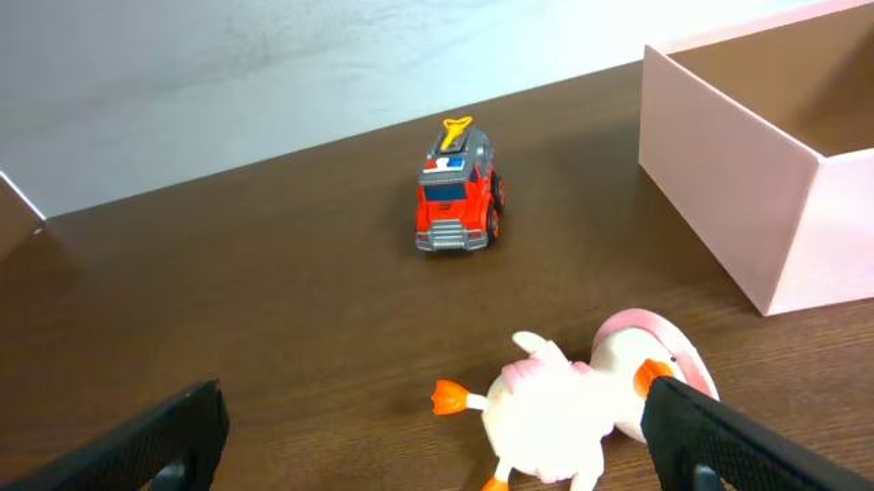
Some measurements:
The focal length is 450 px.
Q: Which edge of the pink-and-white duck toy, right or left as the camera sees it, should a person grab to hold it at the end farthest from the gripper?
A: right
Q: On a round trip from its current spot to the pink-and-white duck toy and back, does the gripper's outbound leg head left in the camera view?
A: no
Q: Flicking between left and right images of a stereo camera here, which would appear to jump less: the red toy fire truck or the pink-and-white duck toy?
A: the red toy fire truck
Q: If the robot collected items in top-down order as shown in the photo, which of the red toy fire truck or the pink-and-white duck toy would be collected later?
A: the pink-and-white duck toy
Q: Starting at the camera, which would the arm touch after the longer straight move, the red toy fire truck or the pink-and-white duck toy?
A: the red toy fire truck
